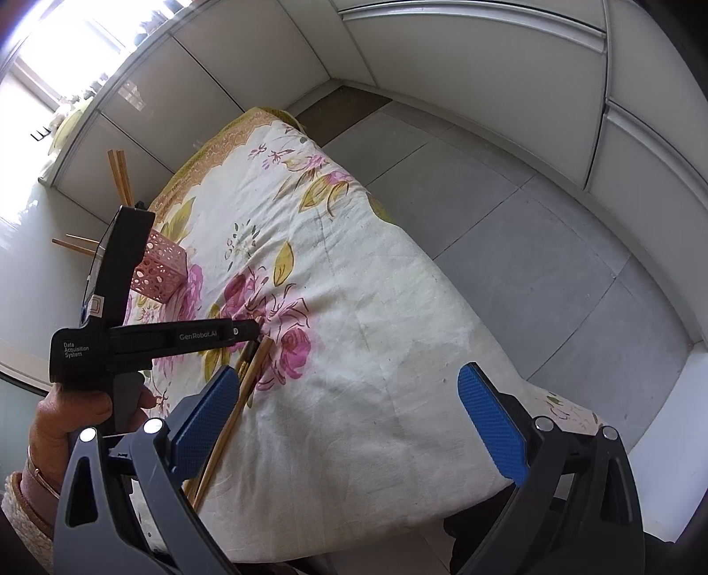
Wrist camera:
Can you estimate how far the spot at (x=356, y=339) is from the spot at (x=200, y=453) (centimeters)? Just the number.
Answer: 13.3
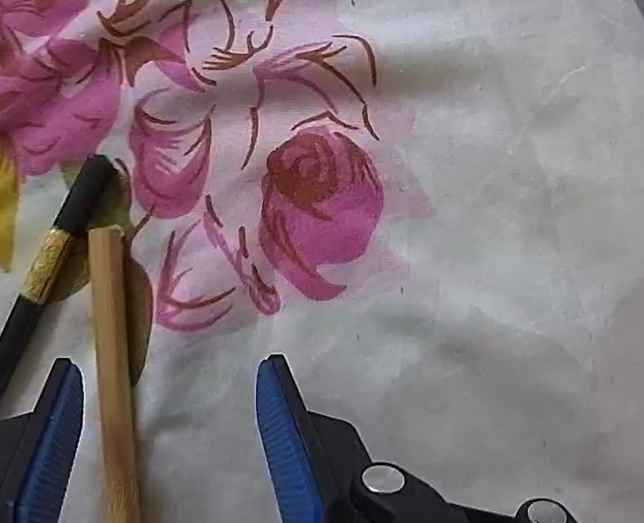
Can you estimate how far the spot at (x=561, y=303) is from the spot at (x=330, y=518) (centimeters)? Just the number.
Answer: 9.0
